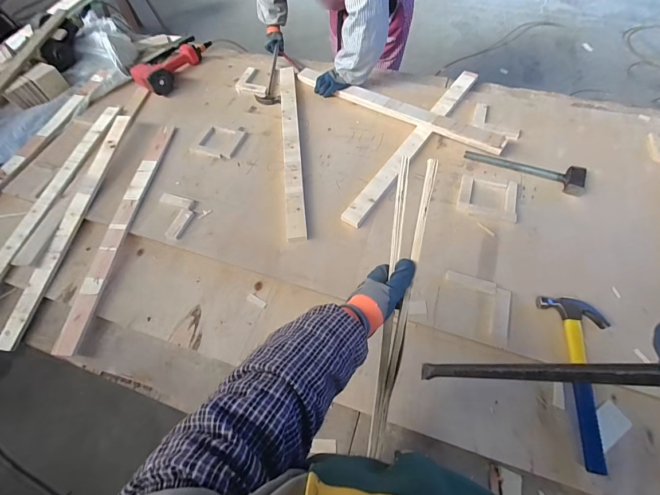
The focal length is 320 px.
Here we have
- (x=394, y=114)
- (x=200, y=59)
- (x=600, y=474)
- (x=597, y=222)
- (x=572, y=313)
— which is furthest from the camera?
(x=200, y=59)

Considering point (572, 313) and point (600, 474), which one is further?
point (572, 313)

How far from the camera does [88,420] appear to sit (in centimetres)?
126.5

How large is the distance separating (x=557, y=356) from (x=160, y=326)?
890 millimetres

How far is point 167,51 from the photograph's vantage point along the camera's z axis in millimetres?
1216

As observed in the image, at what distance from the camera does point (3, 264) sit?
844 mm

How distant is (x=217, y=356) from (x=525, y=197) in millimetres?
882

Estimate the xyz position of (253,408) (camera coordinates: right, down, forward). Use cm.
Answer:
(-6.7, 14.2, 28.4)

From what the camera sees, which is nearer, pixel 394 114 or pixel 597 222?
pixel 597 222

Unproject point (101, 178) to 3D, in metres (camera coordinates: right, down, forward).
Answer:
(-0.664, -0.201, 0.940)

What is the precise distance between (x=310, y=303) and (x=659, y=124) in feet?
3.954

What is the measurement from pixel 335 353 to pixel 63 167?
1.071 meters

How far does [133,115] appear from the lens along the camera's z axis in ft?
3.503

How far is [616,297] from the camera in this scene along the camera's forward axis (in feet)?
2.367

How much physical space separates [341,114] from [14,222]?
1.000 meters

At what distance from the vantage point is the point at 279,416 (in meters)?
0.288

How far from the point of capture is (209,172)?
979 mm

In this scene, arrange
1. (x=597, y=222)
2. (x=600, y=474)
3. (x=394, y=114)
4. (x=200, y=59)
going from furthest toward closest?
(x=200, y=59)
(x=394, y=114)
(x=597, y=222)
(x=600, y=474)

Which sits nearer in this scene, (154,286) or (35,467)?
(154,286)

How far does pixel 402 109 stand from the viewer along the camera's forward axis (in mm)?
1034

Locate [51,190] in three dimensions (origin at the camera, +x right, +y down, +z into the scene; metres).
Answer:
(-0.813, -0.166, 0.943)

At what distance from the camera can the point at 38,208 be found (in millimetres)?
908

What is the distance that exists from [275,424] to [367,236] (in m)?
0.603
